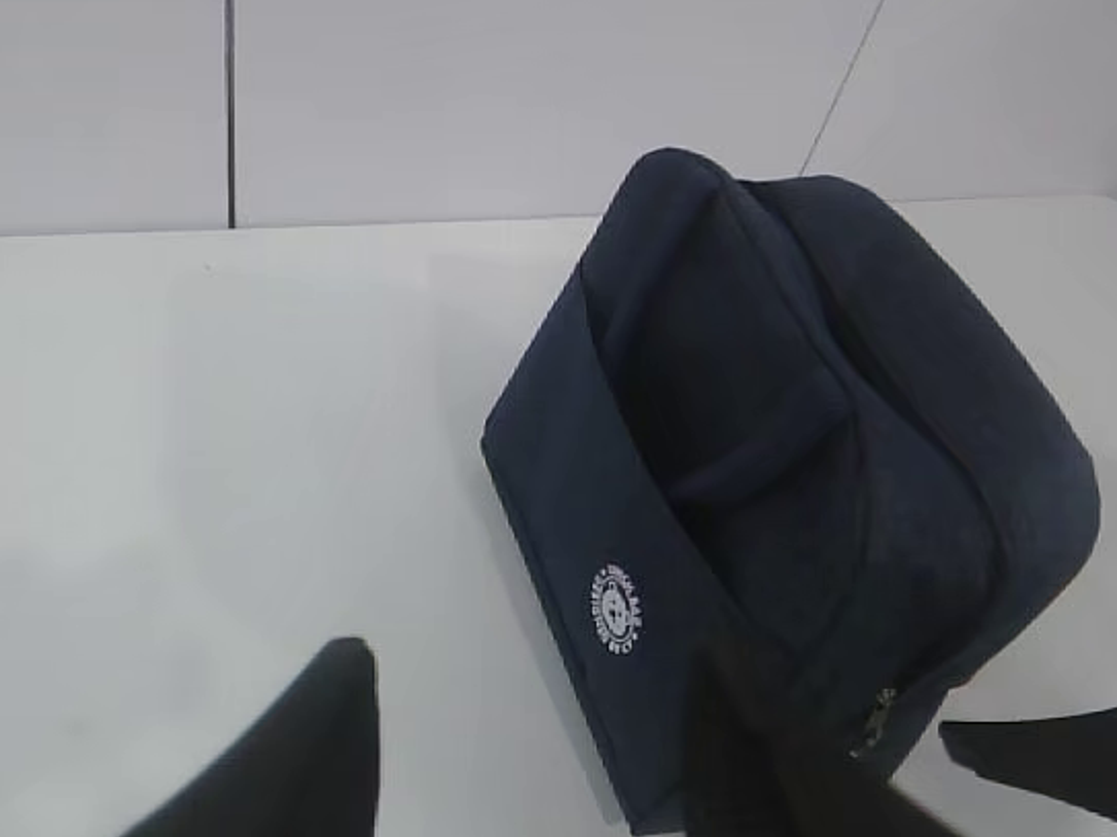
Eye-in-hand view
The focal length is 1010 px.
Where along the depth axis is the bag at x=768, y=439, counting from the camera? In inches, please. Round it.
13

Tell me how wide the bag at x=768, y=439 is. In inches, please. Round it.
9

